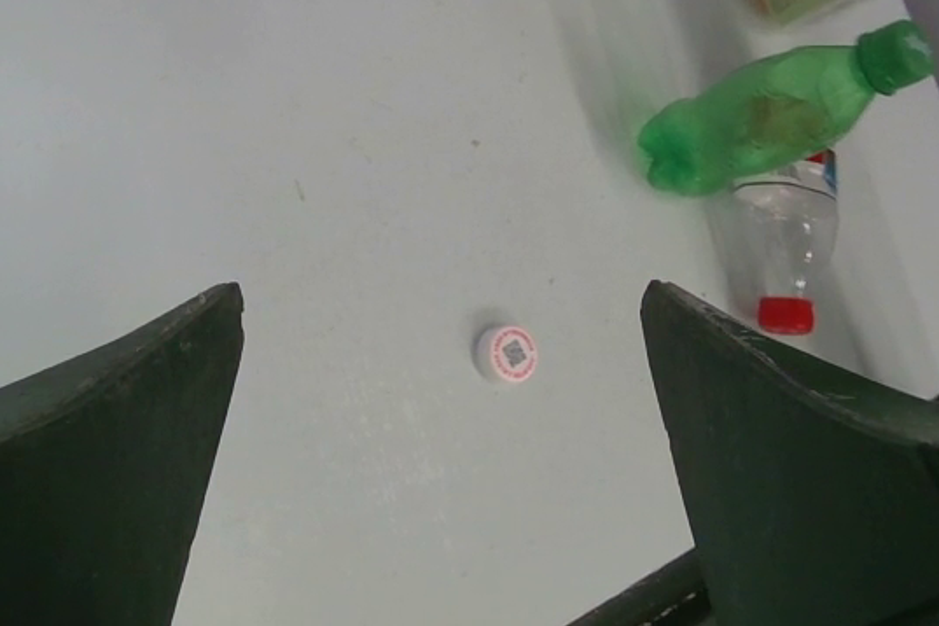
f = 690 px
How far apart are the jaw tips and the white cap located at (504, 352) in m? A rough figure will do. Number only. 0.20
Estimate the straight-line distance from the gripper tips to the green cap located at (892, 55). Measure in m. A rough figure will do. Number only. 0.27
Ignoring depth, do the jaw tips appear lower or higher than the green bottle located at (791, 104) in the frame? lower
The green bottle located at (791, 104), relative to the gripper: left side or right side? right
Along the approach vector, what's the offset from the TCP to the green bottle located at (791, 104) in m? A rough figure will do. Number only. 0.18
